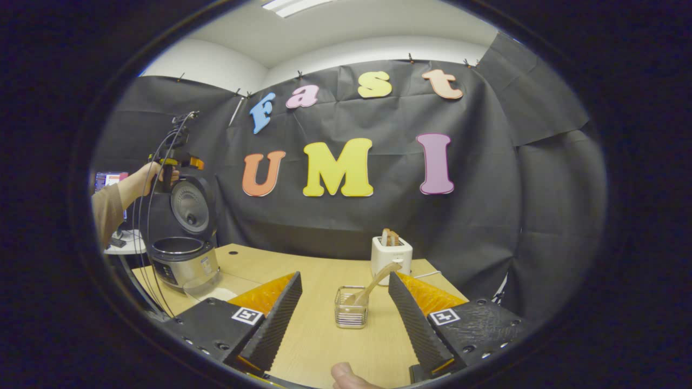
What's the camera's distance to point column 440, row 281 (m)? Roughly 0.532 metres from the viewpoint.
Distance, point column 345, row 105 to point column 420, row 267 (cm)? Looks like 101.2 centimetres.
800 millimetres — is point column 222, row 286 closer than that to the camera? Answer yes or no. yes
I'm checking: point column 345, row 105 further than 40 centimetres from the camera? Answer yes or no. yes
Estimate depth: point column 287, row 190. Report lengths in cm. Its depth is about 91.7 centimetres.
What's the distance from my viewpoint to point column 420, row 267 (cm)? It's 68.8 centimetres away.
